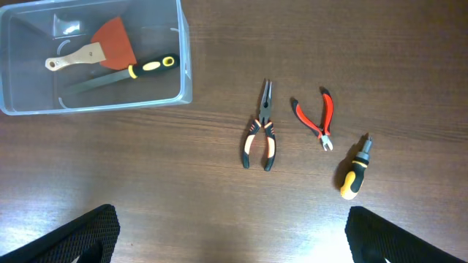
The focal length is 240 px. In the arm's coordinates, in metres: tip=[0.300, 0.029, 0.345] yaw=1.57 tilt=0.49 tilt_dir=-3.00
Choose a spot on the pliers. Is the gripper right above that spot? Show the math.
Pliers: pixel (264, 121)
Spot straight below the gripper: (246, 160)
Gap right in the image ≈ 0.032 m
Gap up in the image ≈ 0.071 m
Image right, in the arm's axes = (cos(yaw), sin(yaw)) = (cos(1.57), sin(1.57)) = (0.001, 1.000)
Image up, in the arm's axes = (-sin(yaw), cos(yaw)) = (-1.000, 0.001)
Move = gap right * image right + gap up * image up = 0.032 * (0.001, 1.000) + 0.071 * (-1.000, 0.001) = (-0.071, 0.032) m
New position = tip + move = (0.300, 0.029) + (-0.071, 0.032) = (0.229, 0.061) m
Distance to move = sqrt((-0.071)^2 + 0.032^2) = 0.078 m
Lined up (within 0.02 m)? 0.078 >= 0.02, so no
